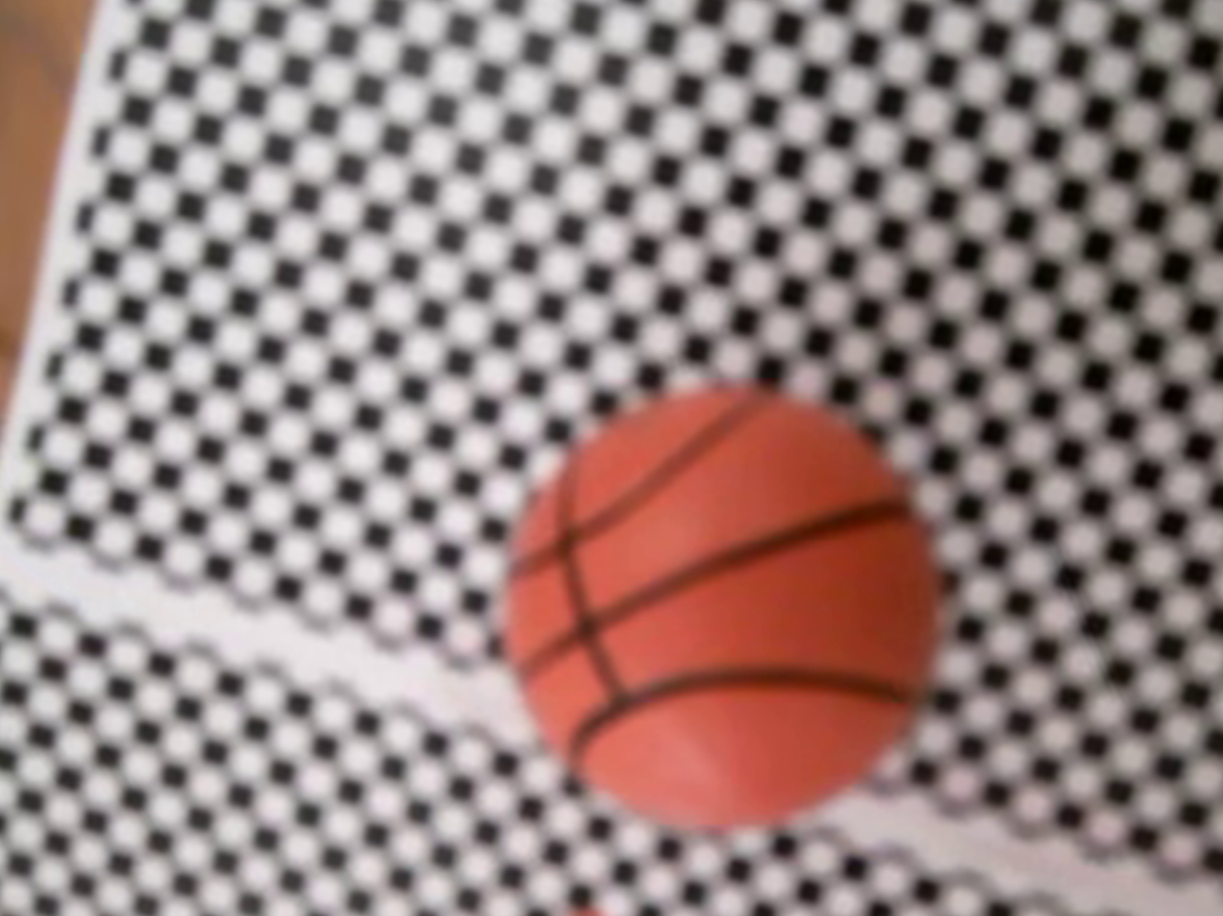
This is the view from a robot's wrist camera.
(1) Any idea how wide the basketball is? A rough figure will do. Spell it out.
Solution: Five centimetres
